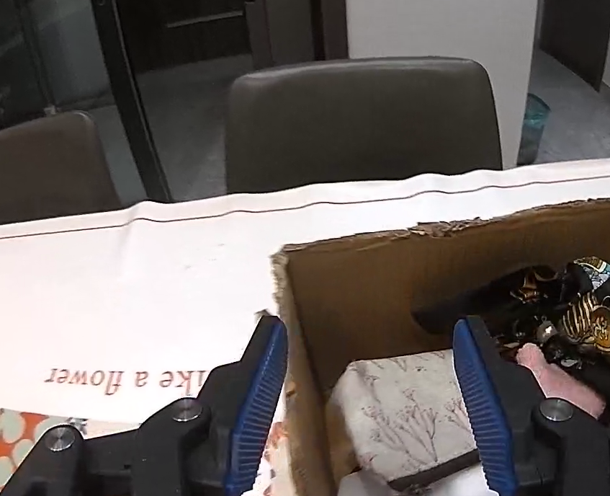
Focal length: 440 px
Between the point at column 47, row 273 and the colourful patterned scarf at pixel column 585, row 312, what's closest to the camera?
the colourful patterned scarf at pixel column 585, row 312
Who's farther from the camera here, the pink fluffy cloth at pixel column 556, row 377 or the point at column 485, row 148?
the point at column 485, row 148
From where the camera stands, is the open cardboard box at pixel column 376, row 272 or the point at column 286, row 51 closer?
the open cardboard box at pixel column 376, row 272
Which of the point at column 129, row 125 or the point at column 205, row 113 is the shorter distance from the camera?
the point at column 129, row 125
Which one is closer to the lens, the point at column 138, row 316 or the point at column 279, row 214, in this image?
the point at column 138, row 316
